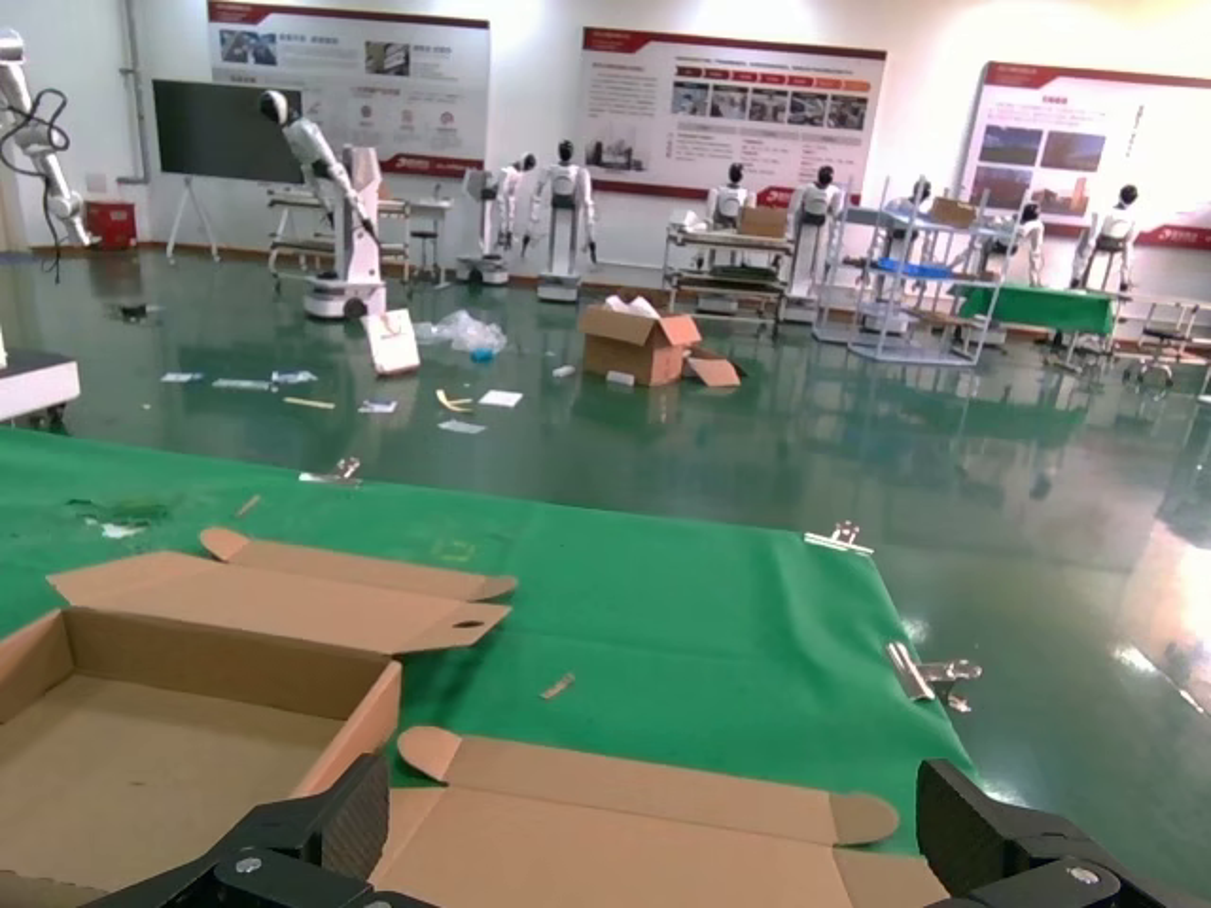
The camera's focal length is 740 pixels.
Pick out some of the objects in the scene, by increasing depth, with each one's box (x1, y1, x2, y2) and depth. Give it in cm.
- open cardboard box: [371, 726, 948, 908]; 42.3 cm
- open cardboard box: [0, 530, 515, 908]; 50.7 cm
- green covered table: [0, 429, 973, 851]; 63.2 cm
- white humanoid robot: [0, 28, 93, 422]; 274.9 cm
- open cardboard box: [579, 306, 700, 386]; 443.4 cm
- white humanoid robot: [259, 91, 386, 320]; 507.2 cm
- green covered table: [959, 284, 1114, 335]; 507.5 cm
- white plastic bag: [414, 310, 507, 354]; 518.1 cm
- white humanoid robot: [1071, 185, 1139, 293]; 539.7 cm
- wall poster board: [961, 62, 1211, 250]; 548.6 cm
- white humanoid robot: [787, 165, 844, 306]; 591.8 cm
- wall poster board: [579, 28, 886, 206]; 602.4 cm
- wall poster board: [208, 2, 490, 178]; 609.1 cm
- white humanoid robot: [706, 163, 757, 231]; 609.8 cm
- white humanoid robot: [522, 140, 596, 303]; 614.9 cm
- black display screen: [153, 79, 303, 183]; 619.6 cm
- white humanoid robot: [458, 153, 535, 286]; 626.0 cm
- red box: [85, 201, 138, 250]; 641.4 cm

